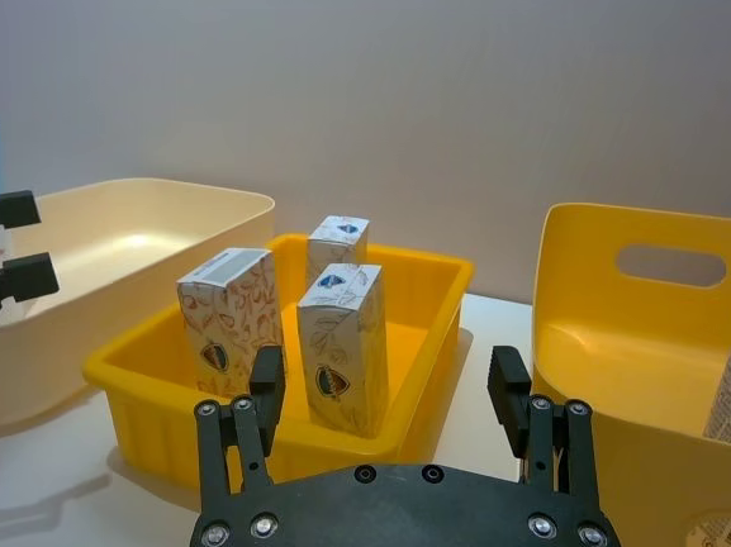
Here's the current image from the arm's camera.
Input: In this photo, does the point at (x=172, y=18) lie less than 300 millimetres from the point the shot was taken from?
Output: no
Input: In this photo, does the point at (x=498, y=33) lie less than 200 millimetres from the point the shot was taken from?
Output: no
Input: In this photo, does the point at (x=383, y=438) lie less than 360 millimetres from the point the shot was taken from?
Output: yes
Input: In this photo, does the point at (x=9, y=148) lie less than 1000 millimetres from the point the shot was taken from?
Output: yes
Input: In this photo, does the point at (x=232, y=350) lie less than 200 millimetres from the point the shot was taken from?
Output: no
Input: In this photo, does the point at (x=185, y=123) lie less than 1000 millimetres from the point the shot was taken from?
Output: yes
